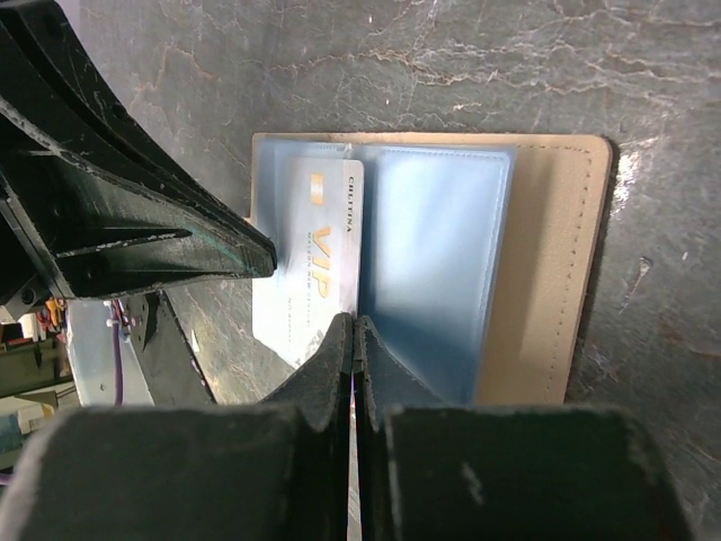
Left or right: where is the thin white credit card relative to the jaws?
Left
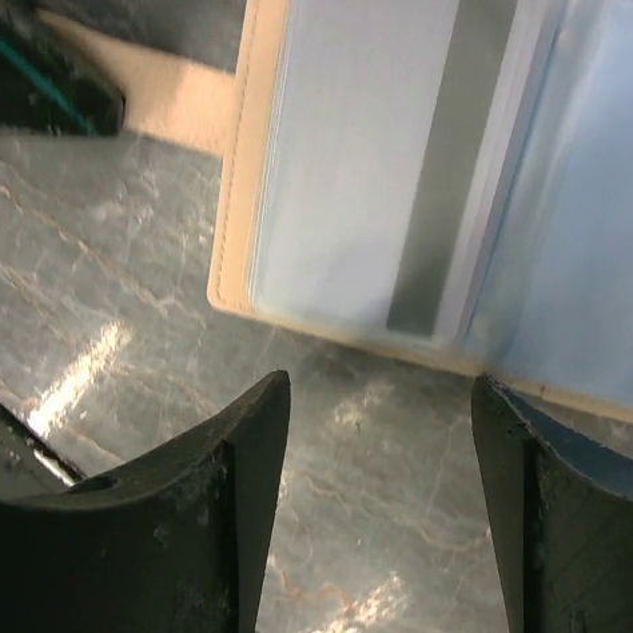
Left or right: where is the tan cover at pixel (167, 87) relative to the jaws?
Left
